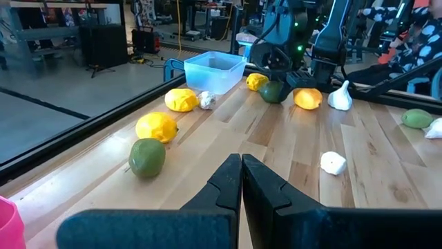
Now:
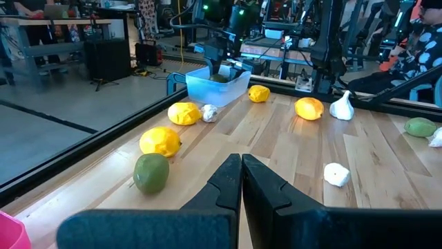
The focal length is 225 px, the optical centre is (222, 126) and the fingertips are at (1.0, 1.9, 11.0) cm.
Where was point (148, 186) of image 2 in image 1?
[143, 171]
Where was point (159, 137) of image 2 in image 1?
[155, 122]
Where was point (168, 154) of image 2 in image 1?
[165, 140]
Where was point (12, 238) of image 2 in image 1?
[4, 219]
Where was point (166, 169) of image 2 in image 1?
[162, 154]
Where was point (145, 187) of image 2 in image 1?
[141, 172]
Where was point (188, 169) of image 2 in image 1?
[184, 154]
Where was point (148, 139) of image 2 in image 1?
[144, 124]
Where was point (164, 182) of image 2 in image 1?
[160, 168]
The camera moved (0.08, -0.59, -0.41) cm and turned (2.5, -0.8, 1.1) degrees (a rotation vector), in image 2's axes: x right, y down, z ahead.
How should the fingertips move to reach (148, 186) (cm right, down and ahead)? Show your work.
Match in image 1: (143, 171)
Lens distortion: small
Without the rotation = (143, 171) rotated by (-2.5, 0.8, -1.1) degrees = (147, 183)
Disparity in y = 183 - 186 = -3 px, too small to triangulate
Depth by eye: about 28.3 cm
Right of the camera = (x - centre x) * depth / focal length = (148 - 222) * 28.3 / 225 = -9.3 cm
Down from the camera = (y - centre y) * depth / focal length = (186 - 126) * 28.3 / 225 = 7.5 cm
Offset = (right, down, depth) - fingertips = (-9.3, 7.5, 28.3) - (1.0, 1.9, 11.0) = (-10.3, 5.6, 17.3) cm
Would closing now pinch that exact spot? no
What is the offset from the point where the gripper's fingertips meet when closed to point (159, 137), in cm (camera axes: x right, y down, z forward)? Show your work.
Match in image 1: (155, 122)
Lens distortion: small
Without the rotation = (155, 122) rotated by (-2.5, 0.8, -1.1) degrees = (158, 133)
Disparity in y = 133 - 137 = -4 px, too small to triangulate
Depth by eye: about 34.8 cm
Right of the camera = (x - centre x) * depth / focal length = (159 - 222) * 34.8 / 225 = -9.7 cm
Down from the camera = (y - centre y) * depth / focal length = (137 - 126) * 34.8 / 225 = 1.7 cm
Offset = (right, down, depth) - fingertips = (-9.7, 1.7, 34.8) - (1.0, 1.9, 11.0) = (-10.7, -0.2, 23.8) cm
Would closing now pinch that exact spot? no
